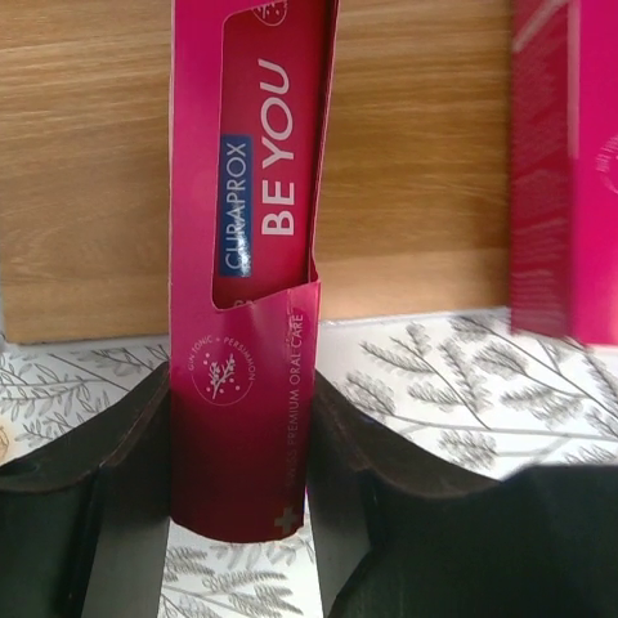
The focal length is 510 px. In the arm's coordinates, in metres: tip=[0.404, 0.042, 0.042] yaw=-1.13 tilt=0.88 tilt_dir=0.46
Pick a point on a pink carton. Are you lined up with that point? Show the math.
Pink carton: pixel (586, 65)
Going straight down, the gripper lands at: (238, 374)
Offset right in the picture: about 0.082 m
Offset up in the picture: about 0.077 m
Picture right, in the arm's axes = (cos(yaw), sin(yaw)) = (cos(-1.13), sin(-1.13)) = (0.427, -0.904)
Picture up, in the arm's axes = (-sin(yaw), cos(yaw)) = (0.904, 0.427)
Move = offset right * picture right + offset up * picture up = 0.082 * (0.427, -0.904) + 0.077 * (0.904, 0.427) = (0.105, -0.041) m
Goal = tip + move = (0.404, 0.042) + (0.105, -0.041) = (0.509, 0.001) m
Length of the move = sqrt(0.105^2 + (-0.041)^2) = 0.113 m
Lined up (within 0.02 m)? 0.113 >= 0.02, so no
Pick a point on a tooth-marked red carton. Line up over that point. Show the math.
Tooth-marked red carton: pixel (251, 61)
Going straight down, the gripper lands at: (238, 374)
Offset right in the picture: about 0.003 m
Offset up in the picture: about 0.073 m
Picture right, in the arm's axes = (cos(yaw), sin(yaw)) = (cos(-1.13), sin(-1.13)) = (0.427, -0.904)
Picture up, in the arm's axes = (-sin(yaw), cos(yaw)) = (0.904, 0.427)
Move = offset right * picture right + offset up * picture up = 0.003 * (0.427, -0.904) + 0.073 * (0.904, 0.427) = (0.067, 0.028) m
Goal = tip + move = (0.404, 0.042) + (0.067, 0.028) = (0.471, 0.070) m
Length of the move = sqrt(0.067^2 + 0.028^2) = 0.073 m
Lined up already (within 0.02 m)? 0.073 >= 0.02, so no
